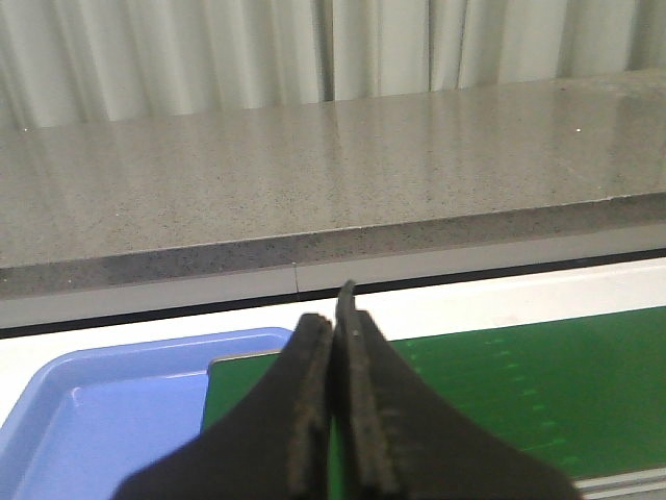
Of the spot at <528, 147> and the spot at <273, 298>, which has the smaller depth?
The closer one is the spot at <273, 298>.
From where this photo was taken, how far away is the spot at <92, 233>? Use metres.
I'd say 0.629 m.
From this vantage point, how far off is the spot at <410, 347>? Use metres.
Approximately 0.441 m.
How far does the camera sit from the spot at <182, 239>? Use metres.
Looks like 0.597 m.
